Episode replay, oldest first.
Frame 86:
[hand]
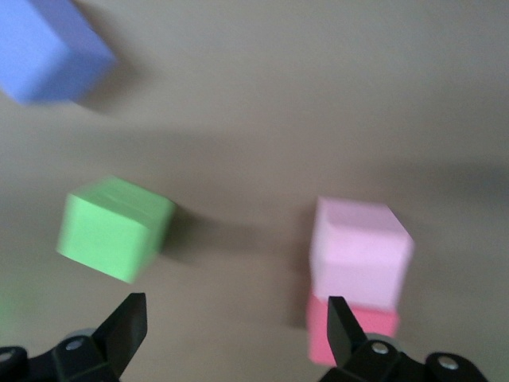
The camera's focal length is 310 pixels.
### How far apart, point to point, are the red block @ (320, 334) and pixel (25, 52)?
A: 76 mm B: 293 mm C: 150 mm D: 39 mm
B

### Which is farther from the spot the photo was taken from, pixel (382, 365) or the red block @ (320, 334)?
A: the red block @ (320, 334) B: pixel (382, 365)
A

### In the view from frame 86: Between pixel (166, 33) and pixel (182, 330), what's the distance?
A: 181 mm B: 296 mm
B

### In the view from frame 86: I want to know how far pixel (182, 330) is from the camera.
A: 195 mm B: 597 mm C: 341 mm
C

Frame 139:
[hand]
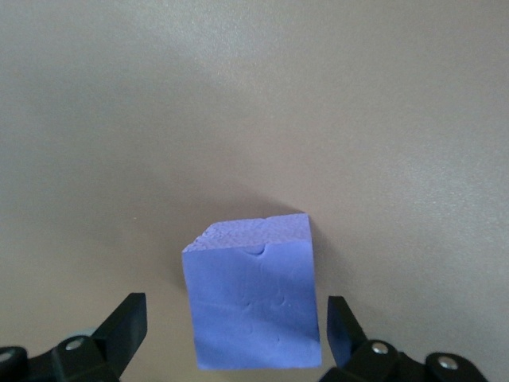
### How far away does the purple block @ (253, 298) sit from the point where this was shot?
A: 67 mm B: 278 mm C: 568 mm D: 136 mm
D

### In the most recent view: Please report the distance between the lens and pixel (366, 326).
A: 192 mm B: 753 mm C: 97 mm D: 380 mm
A

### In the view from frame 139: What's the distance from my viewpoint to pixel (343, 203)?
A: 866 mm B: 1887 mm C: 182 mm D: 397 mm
C

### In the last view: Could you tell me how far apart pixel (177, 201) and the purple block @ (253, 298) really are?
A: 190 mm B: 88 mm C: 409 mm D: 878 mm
B

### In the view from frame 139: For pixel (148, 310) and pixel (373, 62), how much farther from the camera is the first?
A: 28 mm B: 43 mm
B

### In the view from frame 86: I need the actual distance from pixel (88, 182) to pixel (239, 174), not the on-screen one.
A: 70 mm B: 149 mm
B

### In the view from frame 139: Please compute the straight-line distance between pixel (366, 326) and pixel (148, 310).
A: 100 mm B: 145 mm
B

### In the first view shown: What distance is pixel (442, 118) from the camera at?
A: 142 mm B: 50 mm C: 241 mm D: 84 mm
C

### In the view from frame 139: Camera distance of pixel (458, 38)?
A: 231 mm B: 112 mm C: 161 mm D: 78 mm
C

